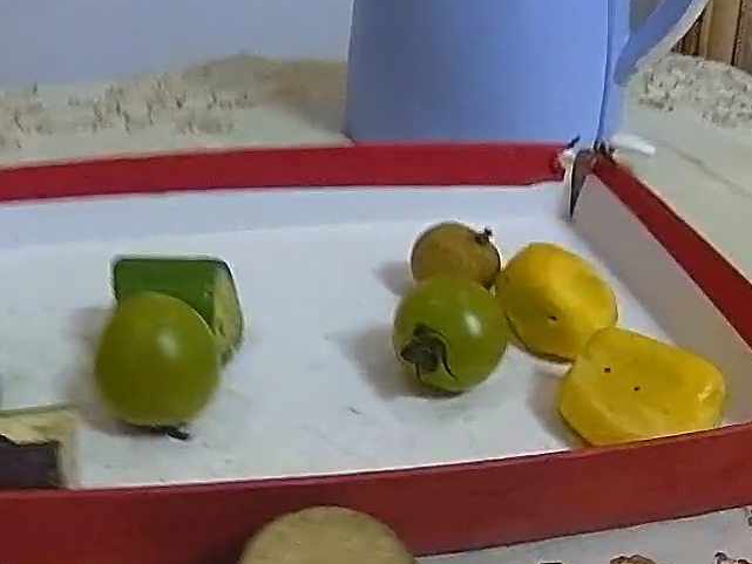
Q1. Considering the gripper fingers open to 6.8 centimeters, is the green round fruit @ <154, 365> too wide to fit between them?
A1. No.

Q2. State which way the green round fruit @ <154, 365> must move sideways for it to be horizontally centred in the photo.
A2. Right.

